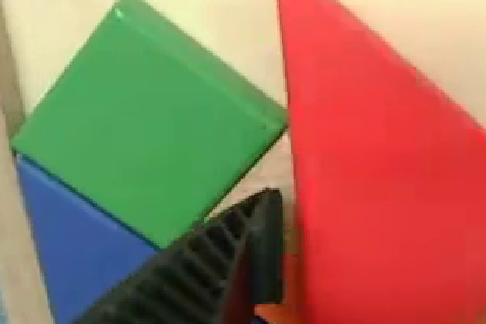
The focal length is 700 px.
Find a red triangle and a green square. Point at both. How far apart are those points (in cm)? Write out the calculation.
Red triangle: at (426, 218), depth ≈ 11.8 cm
Green square: at (148, 125), depth ≈ 12.1 cm
Gap in the image plane ≈ 5.0 cm
Depth gap = 12.1 − 11.8 = 0.3 cm
Straight-line distance = √(gap in the image plane² + depth gap²) = √(5.0² + 0.3²) = 5.0 cm
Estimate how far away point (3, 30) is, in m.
0.122
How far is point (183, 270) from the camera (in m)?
0.101
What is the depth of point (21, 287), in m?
0.139
